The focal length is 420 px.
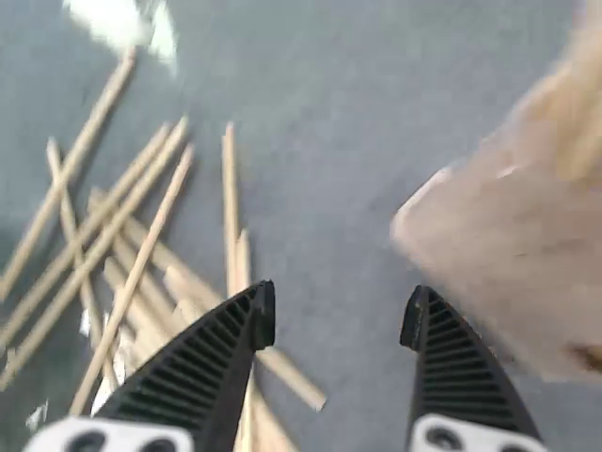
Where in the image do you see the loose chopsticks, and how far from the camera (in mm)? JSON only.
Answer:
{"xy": [142, 255], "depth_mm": 264}

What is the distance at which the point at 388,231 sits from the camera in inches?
10.93

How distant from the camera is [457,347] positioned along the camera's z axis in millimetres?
98

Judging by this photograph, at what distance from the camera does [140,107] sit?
11.37 inches

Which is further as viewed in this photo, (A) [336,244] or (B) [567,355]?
(A) [336,244]

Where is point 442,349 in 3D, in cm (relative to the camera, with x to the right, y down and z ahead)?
(3.0, 2.8, 9.7)

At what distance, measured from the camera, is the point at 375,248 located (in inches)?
10.82

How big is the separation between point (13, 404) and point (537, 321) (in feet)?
0.96

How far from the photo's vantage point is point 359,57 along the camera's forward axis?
12.05 inches

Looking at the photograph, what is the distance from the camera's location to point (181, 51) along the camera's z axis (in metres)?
0.30

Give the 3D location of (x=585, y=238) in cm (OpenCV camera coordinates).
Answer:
(8.6, 0.4, 13.3)

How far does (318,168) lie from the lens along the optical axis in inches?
11.22

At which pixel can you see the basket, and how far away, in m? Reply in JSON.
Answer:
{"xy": [508, 244], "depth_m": 0.175}

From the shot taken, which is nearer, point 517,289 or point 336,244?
point 517,289

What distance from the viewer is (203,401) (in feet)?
0.27

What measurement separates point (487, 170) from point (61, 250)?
0.25m

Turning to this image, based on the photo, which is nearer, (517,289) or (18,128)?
(517,289)

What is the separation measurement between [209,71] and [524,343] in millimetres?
268
